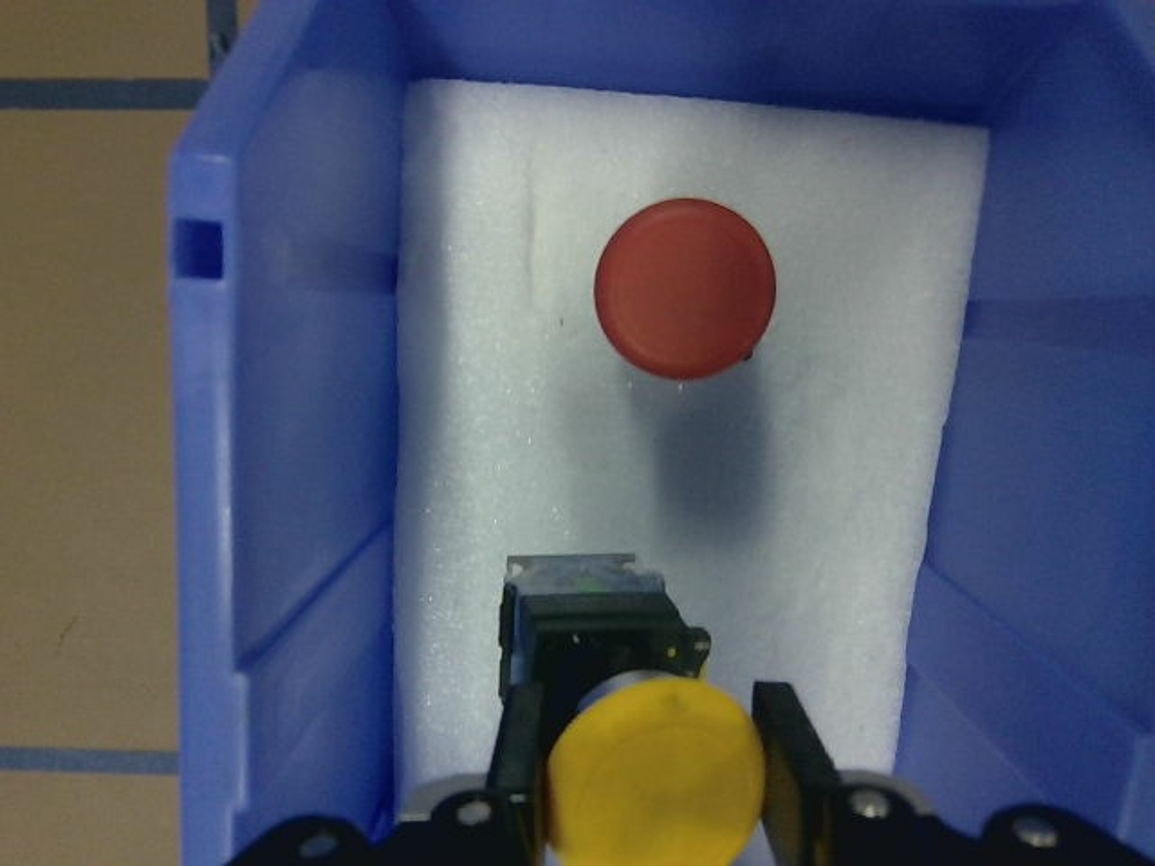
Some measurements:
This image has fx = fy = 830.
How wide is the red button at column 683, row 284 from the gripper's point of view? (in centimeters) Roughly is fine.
Close to 4 cm.

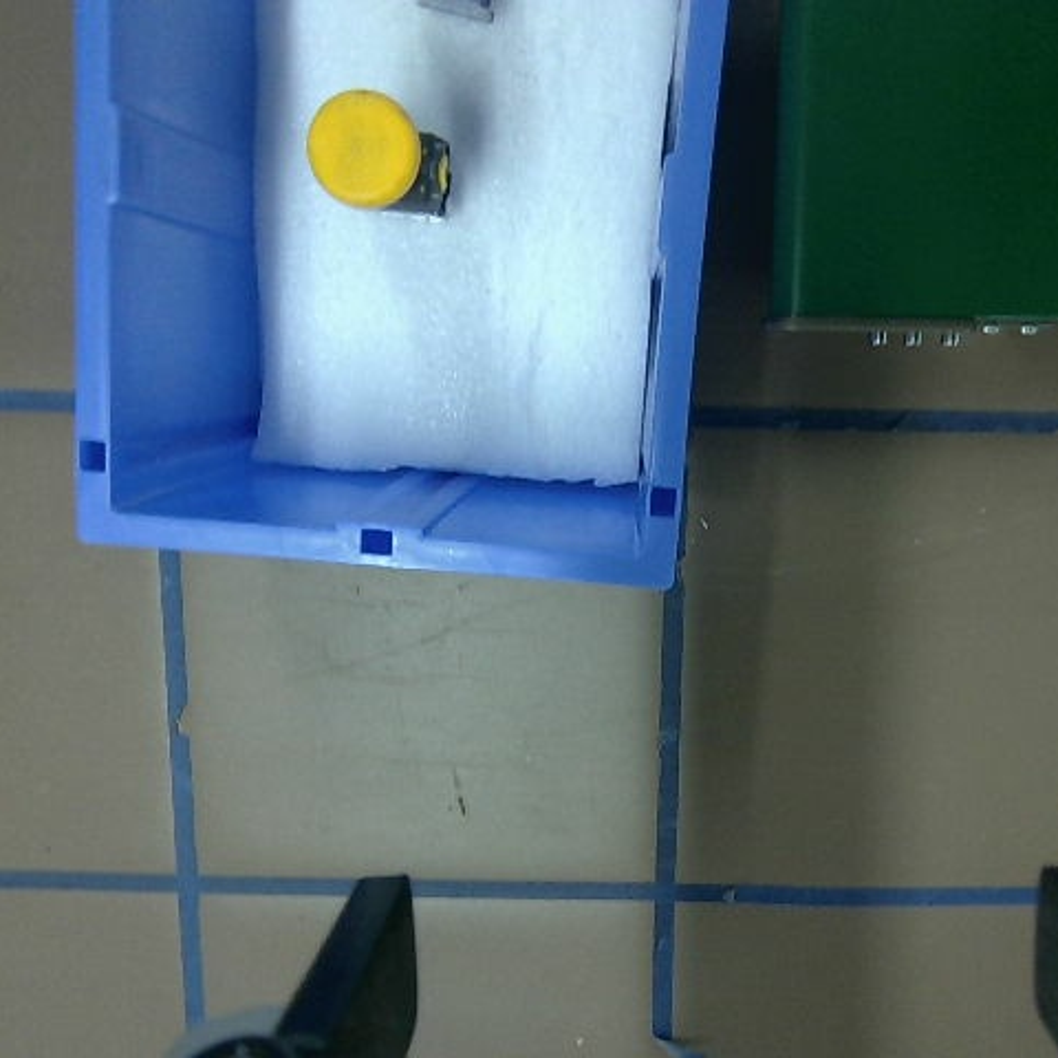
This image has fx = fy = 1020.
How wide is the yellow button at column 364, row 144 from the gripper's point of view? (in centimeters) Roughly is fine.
Close to 4 cm.

